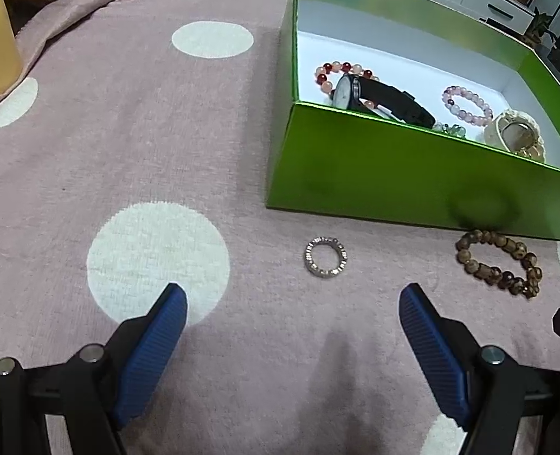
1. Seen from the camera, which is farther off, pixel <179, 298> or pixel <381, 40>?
pixel <381, 40>
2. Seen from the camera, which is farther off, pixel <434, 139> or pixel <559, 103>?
pixel <559, 103>
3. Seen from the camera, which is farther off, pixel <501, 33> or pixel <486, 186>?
pixel <501, 33>
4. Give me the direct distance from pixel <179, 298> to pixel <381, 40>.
29.3 centimetres
